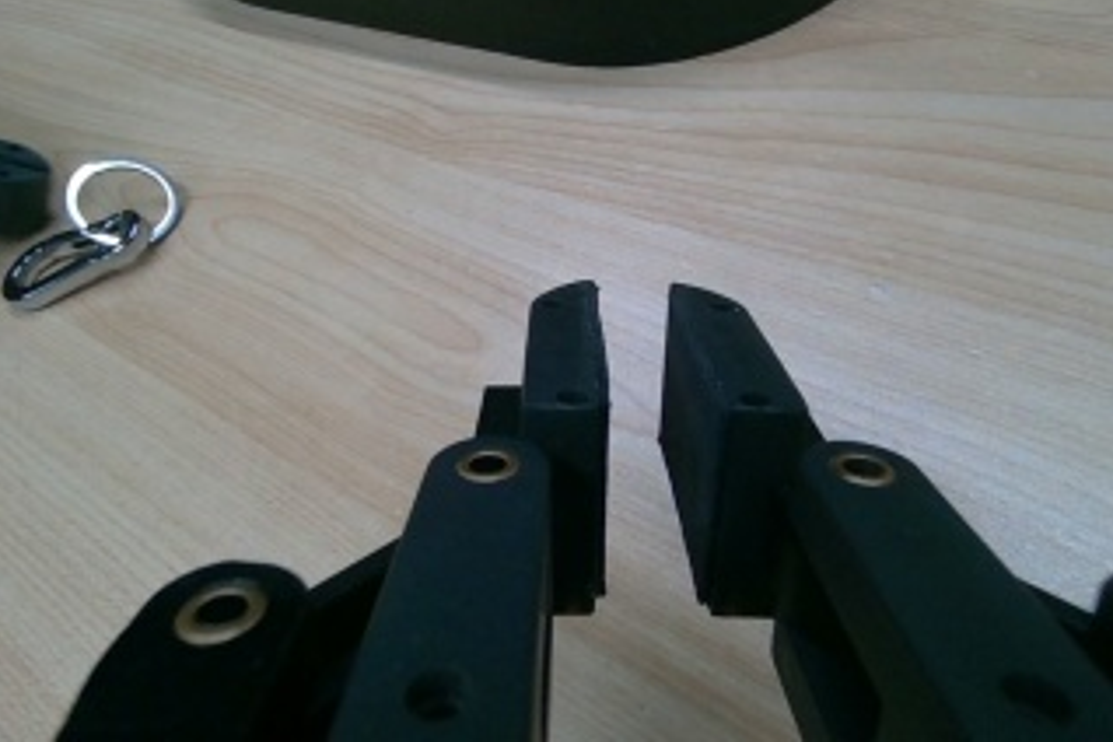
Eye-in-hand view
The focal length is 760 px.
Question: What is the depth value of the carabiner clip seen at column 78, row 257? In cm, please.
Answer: The carabiner clip seen at column 78, row 257 is at a depth of 22.8 cm.

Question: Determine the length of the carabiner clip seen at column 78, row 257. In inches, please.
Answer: Lengthwise, the carabiner clip seen at column 78, row 257 comes in at around 1.8 in.

